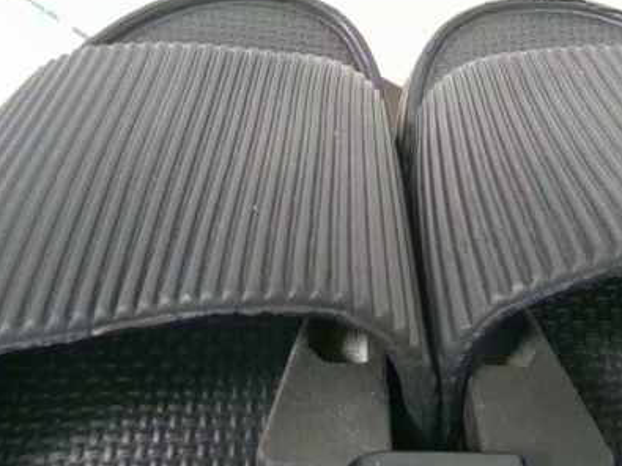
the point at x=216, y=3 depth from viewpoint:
0.157 m
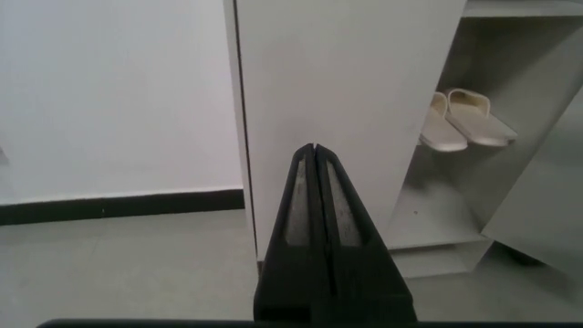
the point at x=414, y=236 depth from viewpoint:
0.707 m
